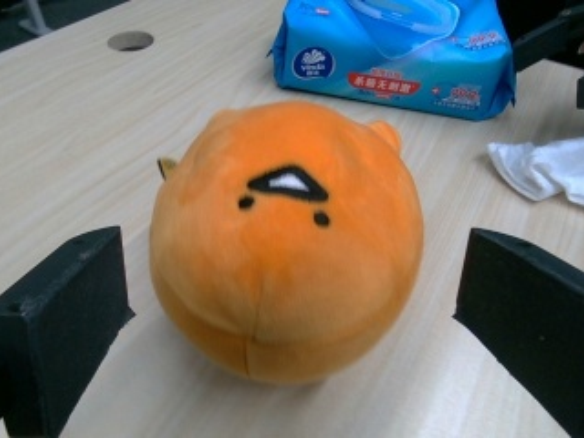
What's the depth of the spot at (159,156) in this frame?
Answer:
29.9 centimetres.
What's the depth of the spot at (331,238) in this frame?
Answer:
13.2 centimetres.
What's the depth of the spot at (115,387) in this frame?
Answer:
18.7 centimetres.
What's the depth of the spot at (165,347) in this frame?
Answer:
20.3 centimetres.
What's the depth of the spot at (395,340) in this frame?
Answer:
21.9 centimetres.
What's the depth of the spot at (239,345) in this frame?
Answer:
13.6 centimetres.
